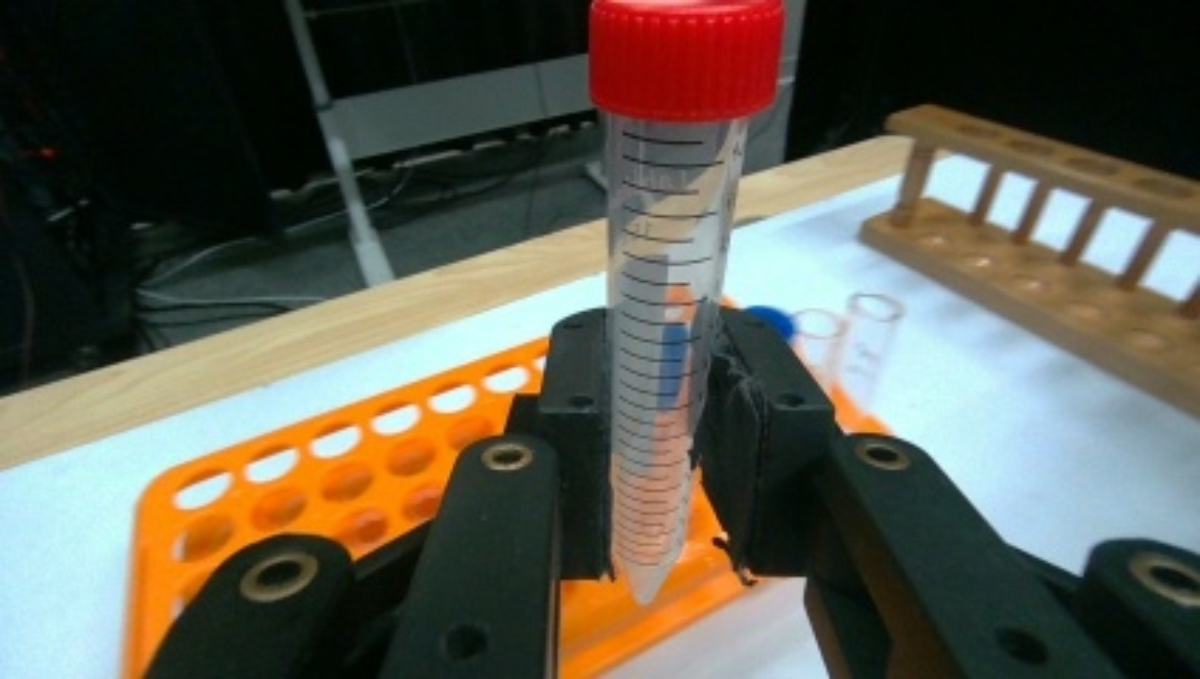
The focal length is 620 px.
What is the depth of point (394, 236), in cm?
173.1
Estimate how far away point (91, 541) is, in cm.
25.2
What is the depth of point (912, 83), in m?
1.15
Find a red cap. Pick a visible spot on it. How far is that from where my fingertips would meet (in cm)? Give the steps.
Where the fingertips would meet: pixel (652, 381), depth ≈ 11.4 cm
Red cap: pixel (686, 52), depth ≈ 5.5 cm
Ahead = object depth − fingertip depth = 5.5 − 11.4 = -5.9 cm
Right of the fingertips ≈ -0.2 cm
Down from the fingertips ≈ -3.4 cm
Total distance = √(ahead² + right² + down²) = √((-5.9)² + (-0.2)² + (-3.4)²) = 6.8 cm
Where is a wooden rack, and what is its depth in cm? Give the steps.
Pixel: (1088, 306)
Edge pixels: (1027, 322), (1078, 149)
Span in the image = √((1078 − 1027)² + (322 − 149)²) = 180 px
Actual span ≈ 9.0 cm
Depth = focal length × actual span ÷ span in the image = 620 × 9.0 ÷ 180 = 31.0 cm
